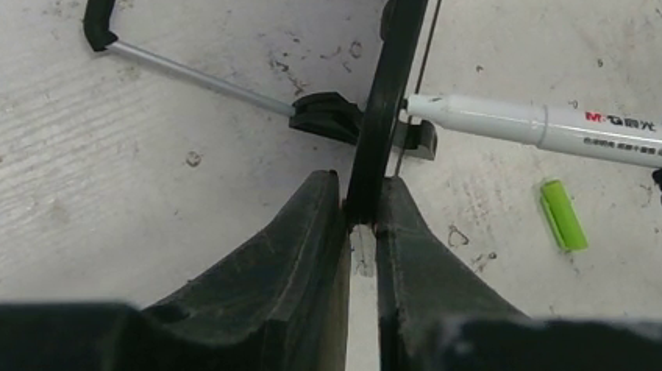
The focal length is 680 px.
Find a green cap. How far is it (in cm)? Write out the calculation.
Location: (569, 236)
Edge pixels: (547, 181), (575, 250)
Size in pixels = √((575 − 547)² + (250 − 181)²) = 74 px
Physical size ≈ 4.2 cm
Distance = focal length × physical size / size in pixels = 680 × 4.2 / 74 = 38.6 cm
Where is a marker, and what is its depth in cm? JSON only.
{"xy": [595, 134], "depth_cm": 13.9}
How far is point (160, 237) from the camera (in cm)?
28.8
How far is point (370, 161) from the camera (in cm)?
12.5
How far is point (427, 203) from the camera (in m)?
0.351
